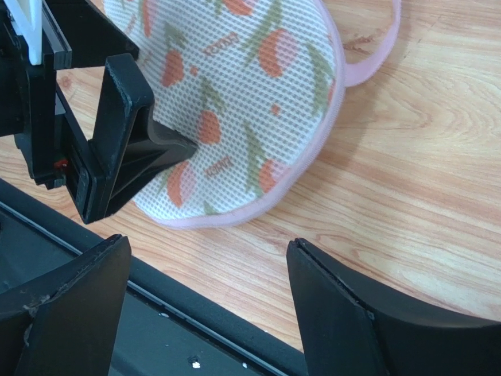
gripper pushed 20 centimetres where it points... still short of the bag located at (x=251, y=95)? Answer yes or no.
No
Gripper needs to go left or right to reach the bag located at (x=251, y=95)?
From what I can see, right.
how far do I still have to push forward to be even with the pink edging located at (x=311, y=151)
The pink edging located at (x=311, y=151): 7.6 centimetres.
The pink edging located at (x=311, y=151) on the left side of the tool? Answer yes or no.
No
